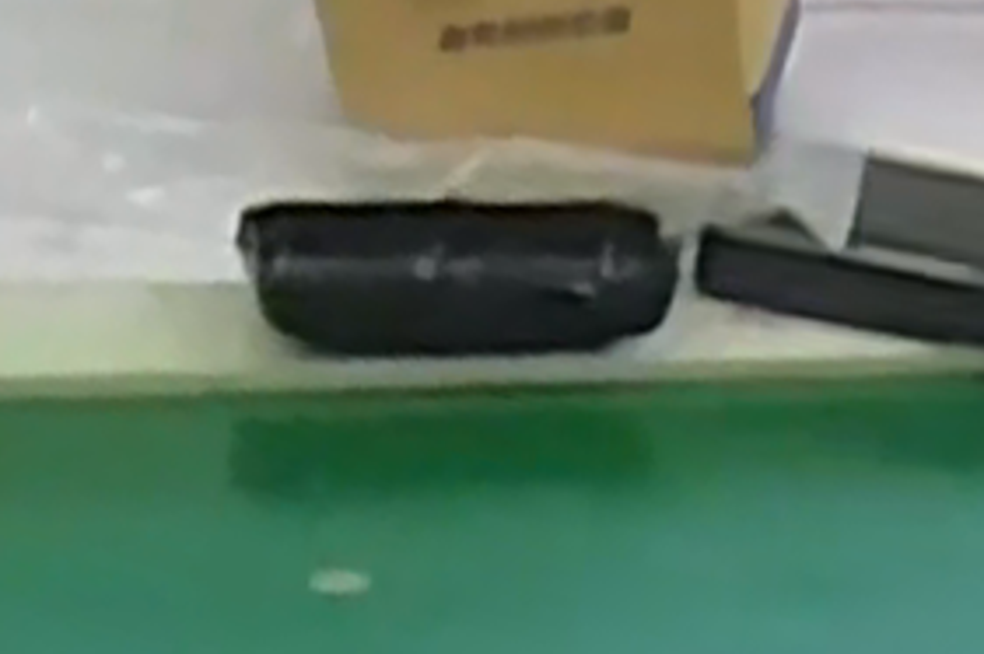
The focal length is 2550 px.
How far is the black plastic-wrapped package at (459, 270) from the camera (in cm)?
65.8
